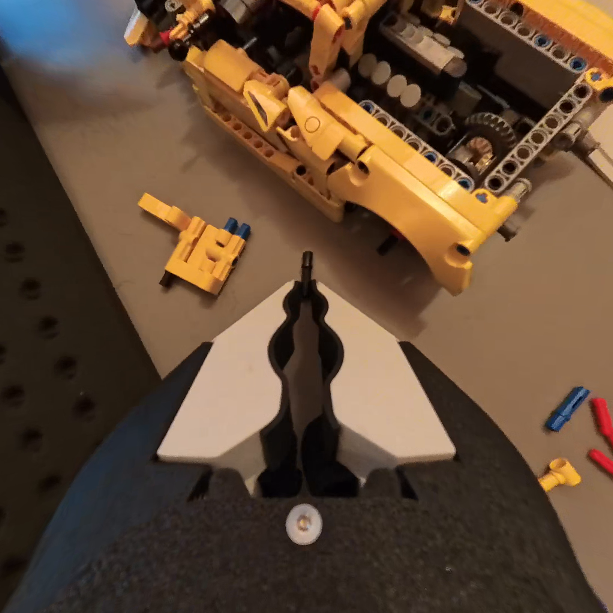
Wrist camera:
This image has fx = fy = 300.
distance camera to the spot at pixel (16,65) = 192 mm
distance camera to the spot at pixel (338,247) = 158 mm
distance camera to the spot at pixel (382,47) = 131 mm
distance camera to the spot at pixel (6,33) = 197 mm
